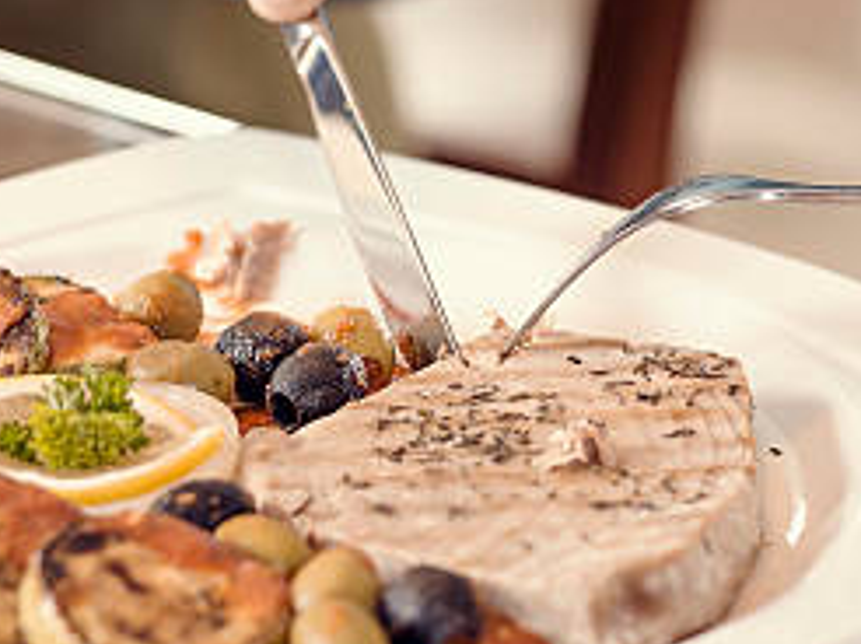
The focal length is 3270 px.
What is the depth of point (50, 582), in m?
0.557
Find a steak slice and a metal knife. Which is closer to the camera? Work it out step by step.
Steak slice: at (544, 488), depth ≈ 62.0 cm
Metal knife: at (369, 201), depth ≈ 74.1 cm
Depths: 62.0 < 74.1
Closer to the camera: steak slice
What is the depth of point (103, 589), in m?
0.560
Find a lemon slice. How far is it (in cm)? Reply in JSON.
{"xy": [124, 481], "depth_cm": 61.1}
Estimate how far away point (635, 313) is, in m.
0.727
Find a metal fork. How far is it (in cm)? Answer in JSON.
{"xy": [729, 194], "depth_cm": 71.6}
